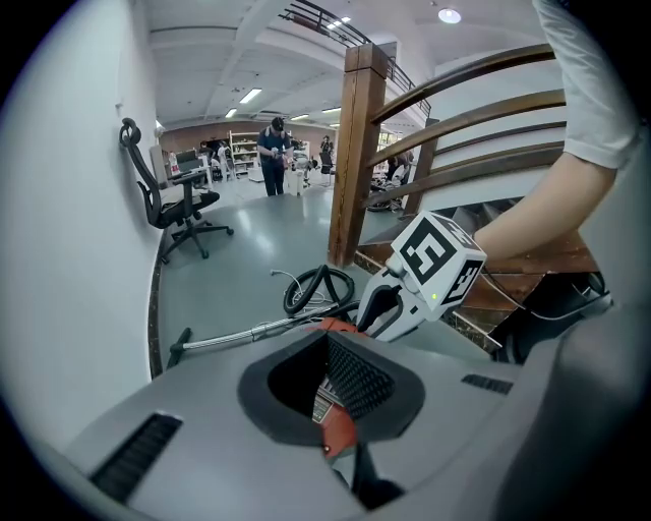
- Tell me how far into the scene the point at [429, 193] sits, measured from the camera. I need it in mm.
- Approx. 1646 mm.
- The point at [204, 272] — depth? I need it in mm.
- Approx. 944 mm.
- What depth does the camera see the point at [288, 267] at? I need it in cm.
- Approx. 106.7 cm.
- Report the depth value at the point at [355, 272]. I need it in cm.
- Approx. 108.2 cm.
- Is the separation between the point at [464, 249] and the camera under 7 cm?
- No.
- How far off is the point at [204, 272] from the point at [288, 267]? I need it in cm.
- Approx. 62.3 cm.
